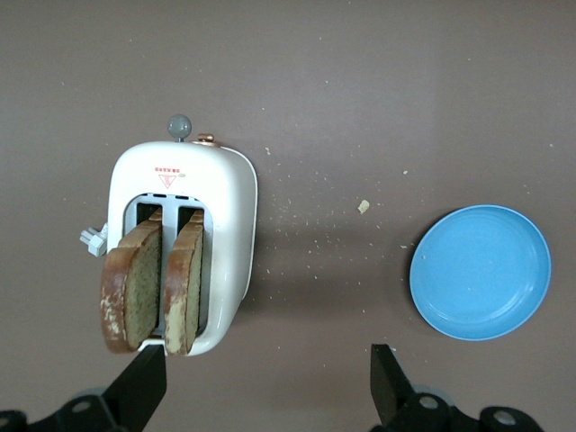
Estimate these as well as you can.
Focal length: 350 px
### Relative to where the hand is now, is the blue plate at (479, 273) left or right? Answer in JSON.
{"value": "right"}

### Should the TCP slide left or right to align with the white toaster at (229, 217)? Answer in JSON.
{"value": "left"}

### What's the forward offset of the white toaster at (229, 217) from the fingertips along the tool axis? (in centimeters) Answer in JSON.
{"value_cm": 18.4}

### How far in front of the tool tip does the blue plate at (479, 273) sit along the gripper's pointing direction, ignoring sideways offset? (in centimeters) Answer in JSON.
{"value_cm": 33.8}

